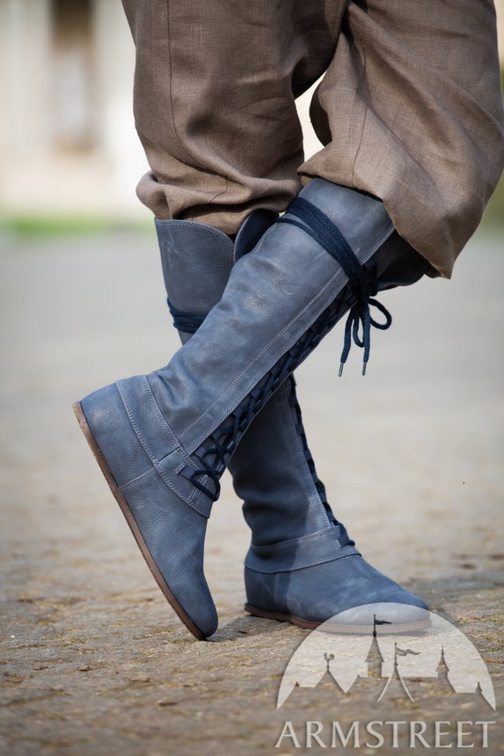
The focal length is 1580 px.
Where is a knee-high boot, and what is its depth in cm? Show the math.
Location: (225, 399)
Edges: (196, 636), (309, 183)
Span in pixels = sqrt((309 - 196)**2 + (636 - 183)**2) = 467 px
Actual span ~ 48.1 cm
Distance from the camera = focal length * actual span / span in pixels = 1580 * 48.1 / 467 = 162.7 cm
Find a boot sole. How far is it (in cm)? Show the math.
Location: (133, 523)
Edges: (73, 403), (197, 638)
Span in pixels = sqrt((197 - 73)**2 + (638 - 403)**2) = 266 px
Actual span ~ 27.4 cm
Distance from the camera = focal length * actual span / span in pixels = 1580 * 27.4 / 266 = 162.8 cm
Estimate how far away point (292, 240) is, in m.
1.64
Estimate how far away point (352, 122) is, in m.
1.65
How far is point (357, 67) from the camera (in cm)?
169.8
